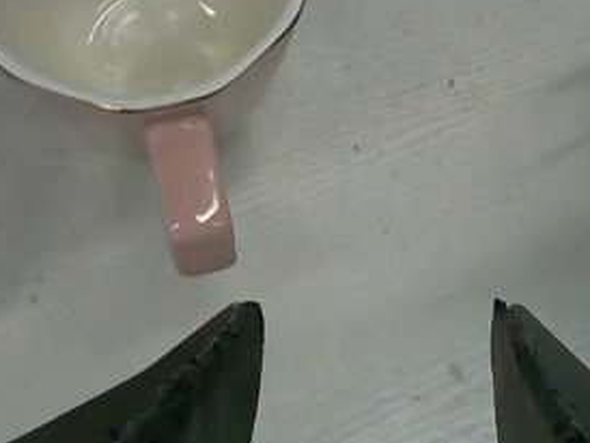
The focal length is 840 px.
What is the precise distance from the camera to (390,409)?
294mm

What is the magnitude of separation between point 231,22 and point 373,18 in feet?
0.17

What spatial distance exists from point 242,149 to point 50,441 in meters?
0.21

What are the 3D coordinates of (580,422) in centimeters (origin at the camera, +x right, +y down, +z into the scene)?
(3.1, 2.2, 8.7)

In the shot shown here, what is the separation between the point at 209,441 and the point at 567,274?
0.22 meters

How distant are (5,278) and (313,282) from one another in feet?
0.33

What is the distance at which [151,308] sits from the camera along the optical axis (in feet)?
0.95

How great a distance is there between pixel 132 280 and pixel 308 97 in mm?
87

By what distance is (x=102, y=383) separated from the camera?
0.943 feet

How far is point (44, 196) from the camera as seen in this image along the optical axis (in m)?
0.29

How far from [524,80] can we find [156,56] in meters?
0.13

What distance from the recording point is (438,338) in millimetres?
298

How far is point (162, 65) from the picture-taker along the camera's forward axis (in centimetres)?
29.5

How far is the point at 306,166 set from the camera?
0.982 feet

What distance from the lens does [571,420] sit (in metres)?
0.09

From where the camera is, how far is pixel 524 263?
0.30 m

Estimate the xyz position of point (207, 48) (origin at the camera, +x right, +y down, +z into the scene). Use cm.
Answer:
(-2.9, -5.9, 29.5)

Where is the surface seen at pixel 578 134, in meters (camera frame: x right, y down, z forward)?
(0.108, -0.033, 0.309)
